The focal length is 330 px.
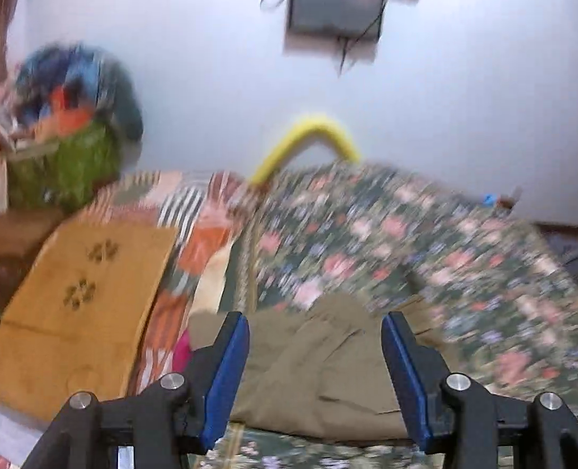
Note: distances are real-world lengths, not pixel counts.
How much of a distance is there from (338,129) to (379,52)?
1.413ft

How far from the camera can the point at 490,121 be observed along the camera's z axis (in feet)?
4.699

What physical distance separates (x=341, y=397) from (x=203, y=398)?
27.1 cm

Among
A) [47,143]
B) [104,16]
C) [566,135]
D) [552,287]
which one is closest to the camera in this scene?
[552,287]

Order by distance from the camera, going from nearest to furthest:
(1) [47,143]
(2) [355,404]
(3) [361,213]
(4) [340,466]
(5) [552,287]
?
(4) [340,466]
(2) [355,404]
(5) [552,287]
(3) [361,213]
(1) [47,143]

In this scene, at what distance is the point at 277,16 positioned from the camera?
3.985ft

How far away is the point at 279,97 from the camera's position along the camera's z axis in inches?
55.98

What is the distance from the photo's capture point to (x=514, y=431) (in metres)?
0.058

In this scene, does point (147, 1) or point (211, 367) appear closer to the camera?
point (211, 367)

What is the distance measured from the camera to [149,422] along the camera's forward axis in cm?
6.5

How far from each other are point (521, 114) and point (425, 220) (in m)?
1.361

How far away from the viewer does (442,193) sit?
78.5cm

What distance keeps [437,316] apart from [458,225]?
32.9cm

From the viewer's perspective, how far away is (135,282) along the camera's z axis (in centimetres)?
58.7

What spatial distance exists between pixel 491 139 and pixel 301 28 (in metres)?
1.162

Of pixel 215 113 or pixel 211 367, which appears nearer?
pixel 211 367

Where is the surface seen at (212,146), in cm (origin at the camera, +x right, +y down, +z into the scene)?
(-38.4, -43.5, 154.8)

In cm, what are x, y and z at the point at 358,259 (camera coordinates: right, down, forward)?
(13.0, 4.7, 60.4)

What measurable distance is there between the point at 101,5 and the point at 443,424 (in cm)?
187.2

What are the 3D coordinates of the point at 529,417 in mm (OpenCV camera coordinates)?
(64, 50, 59)

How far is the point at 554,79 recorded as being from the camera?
1.236 m

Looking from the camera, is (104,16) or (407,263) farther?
(104,16)

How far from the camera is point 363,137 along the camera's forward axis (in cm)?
152.5
